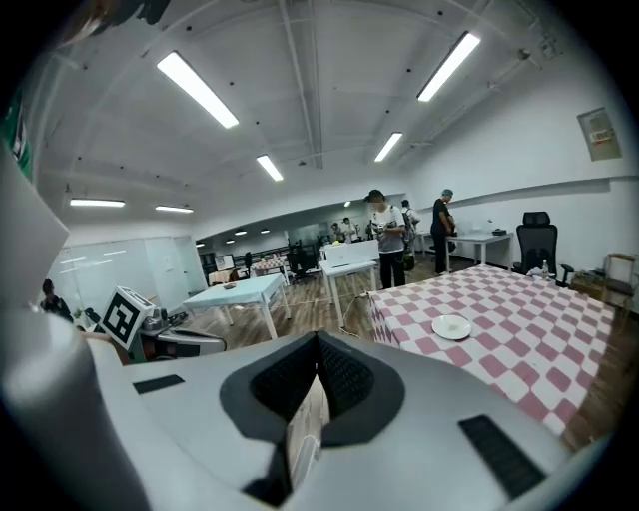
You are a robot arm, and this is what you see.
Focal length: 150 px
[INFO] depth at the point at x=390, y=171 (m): 4.29
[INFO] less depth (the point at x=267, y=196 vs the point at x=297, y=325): point at x=297, y=325
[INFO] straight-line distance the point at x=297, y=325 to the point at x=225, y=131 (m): 3.86
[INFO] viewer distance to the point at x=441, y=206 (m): 2.42
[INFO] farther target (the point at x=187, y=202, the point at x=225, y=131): point at x=187, y=202
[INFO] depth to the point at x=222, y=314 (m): 2.85
